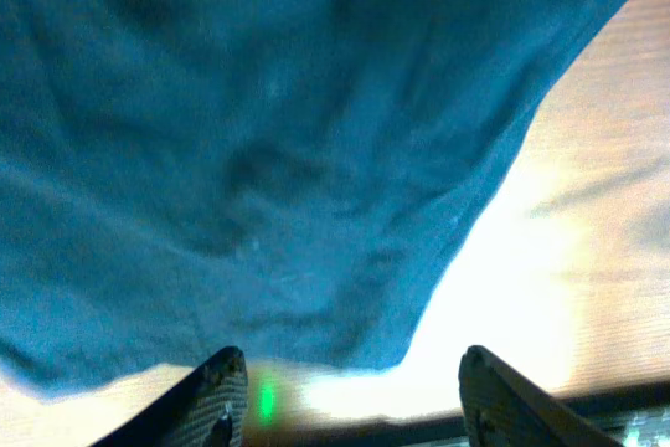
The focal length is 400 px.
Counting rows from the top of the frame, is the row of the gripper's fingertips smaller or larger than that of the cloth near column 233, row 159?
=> Larger.
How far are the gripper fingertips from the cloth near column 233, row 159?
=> About 93 millimeters.
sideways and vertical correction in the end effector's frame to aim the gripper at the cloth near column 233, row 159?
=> Left: 45 millimeters, up: 27 millimeters.
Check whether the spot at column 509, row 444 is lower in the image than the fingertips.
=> Yes.
